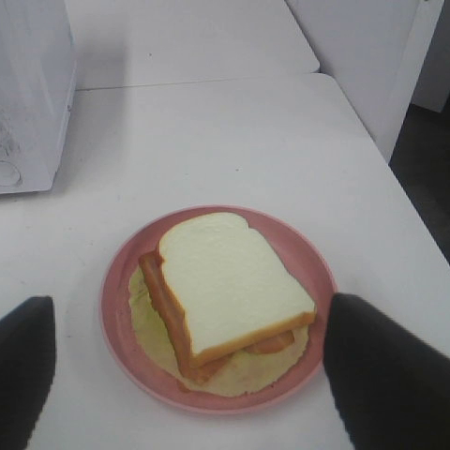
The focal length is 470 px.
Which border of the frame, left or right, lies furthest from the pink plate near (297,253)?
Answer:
left
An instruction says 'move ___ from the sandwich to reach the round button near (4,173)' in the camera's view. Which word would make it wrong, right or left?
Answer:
right
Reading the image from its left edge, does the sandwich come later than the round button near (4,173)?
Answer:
yes
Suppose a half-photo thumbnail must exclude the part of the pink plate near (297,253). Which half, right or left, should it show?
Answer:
left
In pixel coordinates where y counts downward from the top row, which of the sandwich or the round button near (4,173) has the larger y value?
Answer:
the sandwich
